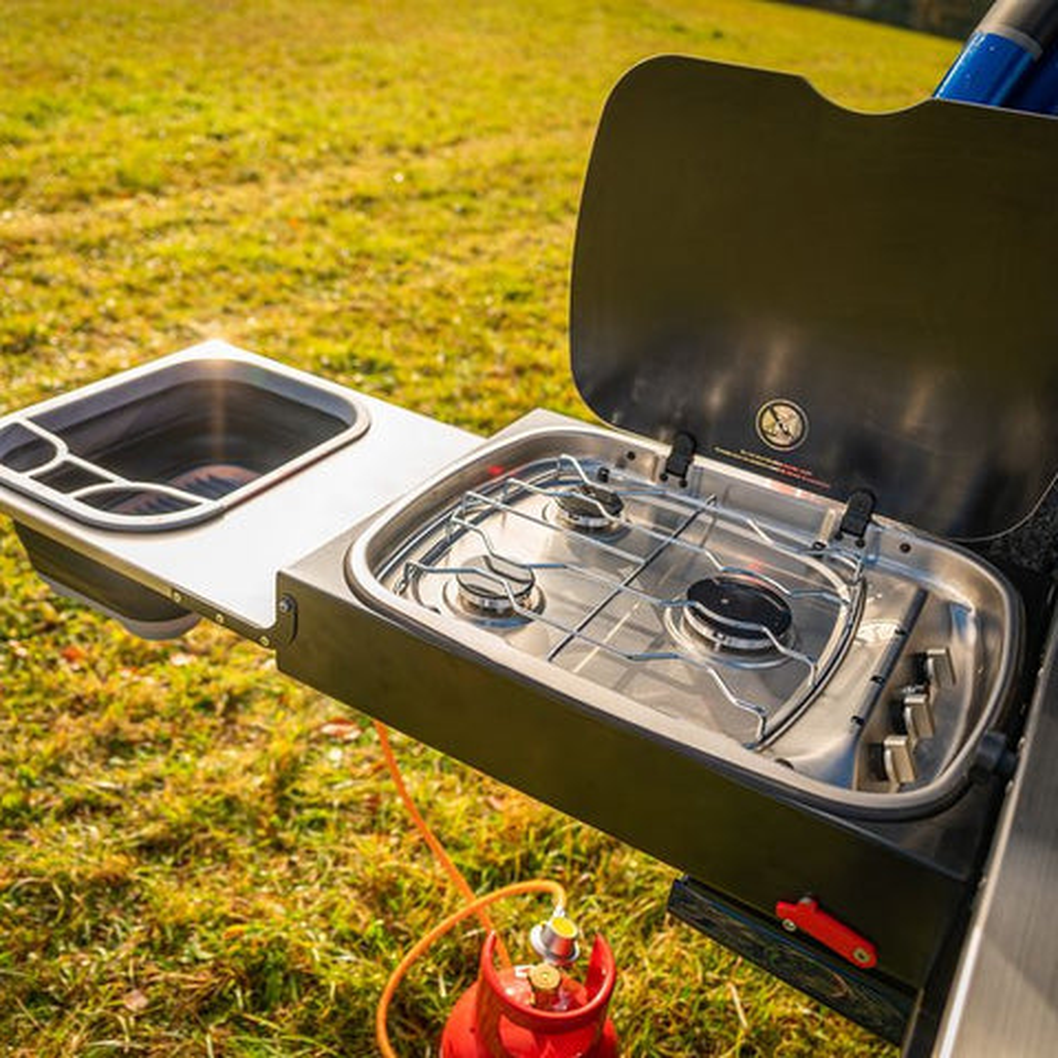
Q: If you measured straight from point x=157, y=382 to point x=624, y=629 with a ruler, what would you get? I need it in m. Digits only.
A: 0.55
Q: What's the depth to point x=472, y=728? I need it in m. Digits only.
A: 1.18
Q: Along the viewing direction, how far away is the red latch? I need it in m. Digits only.
A: 1.07
Q: I'm checking: the burner cap at pixel x=737, y=613 further than 0.5 m from the camera? Write 1 for yes and 0 for no.
A: 1
Q: How much is the distance from the red latch at pixel x=827, y=931 to the burner cap at pixel x=737, y=613? I need it in m. Digits only.
A: 0.27
Q: distance from point x=472, y=728 to point x=821, y=737? I need it in m. Digits only.
A: 0.25
Q: is point x=157, y=382 nearer to camera compared to point x=821, y=737
Write 1 for yes and 0 for no.
A: 0
Q: What's the z-distance of point x=624, y=629 from the camera? I need it in m. Digits only.
A: 1.28
